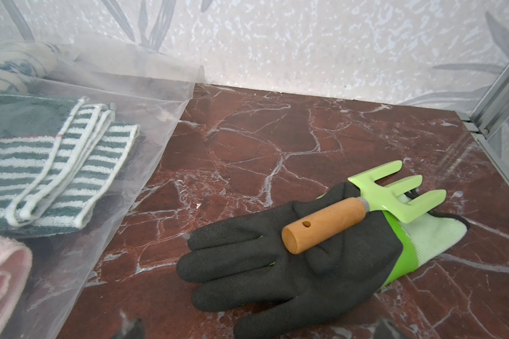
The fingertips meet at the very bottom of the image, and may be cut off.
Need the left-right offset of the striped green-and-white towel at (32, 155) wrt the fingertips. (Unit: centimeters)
left 22.8 cm
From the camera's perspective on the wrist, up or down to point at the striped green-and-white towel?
up
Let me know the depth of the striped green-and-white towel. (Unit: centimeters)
approx. 22.9 cm
